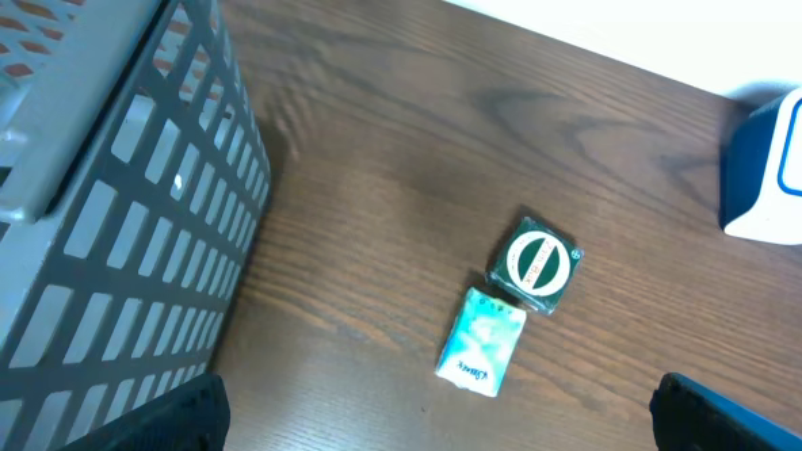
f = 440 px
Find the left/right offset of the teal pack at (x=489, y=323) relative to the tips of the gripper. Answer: 4.3 cm right
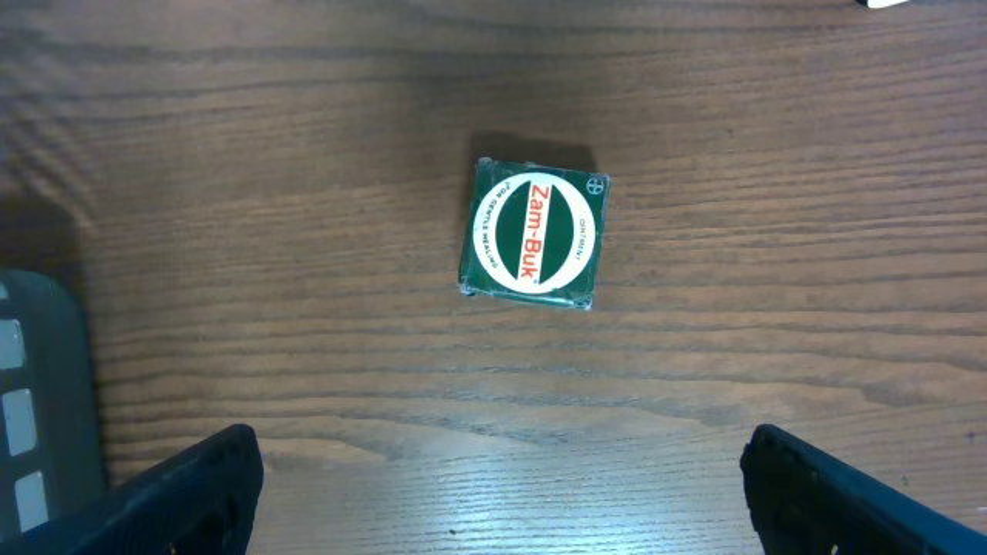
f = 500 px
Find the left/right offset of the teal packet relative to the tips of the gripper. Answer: 1.7 cm right
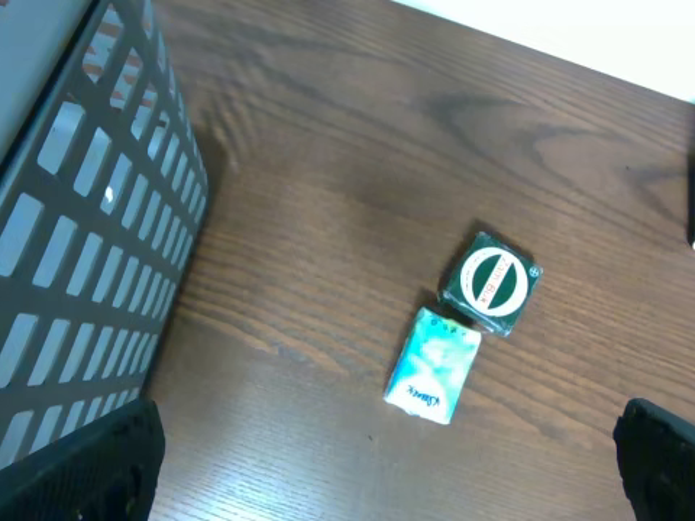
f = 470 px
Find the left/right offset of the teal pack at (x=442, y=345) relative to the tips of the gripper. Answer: 4.3 cm right
